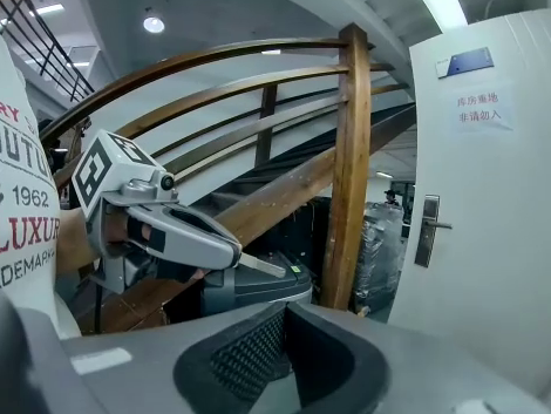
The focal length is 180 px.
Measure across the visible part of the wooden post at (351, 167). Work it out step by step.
Real span ≈ 19.9 cm
Endpoints: (335, 166), (367, 168)
Apparent span = √((367 − 335)² + (168 − 166)²) = 32 px
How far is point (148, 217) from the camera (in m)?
0.13
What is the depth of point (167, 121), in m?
0.54
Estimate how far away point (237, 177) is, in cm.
210.4
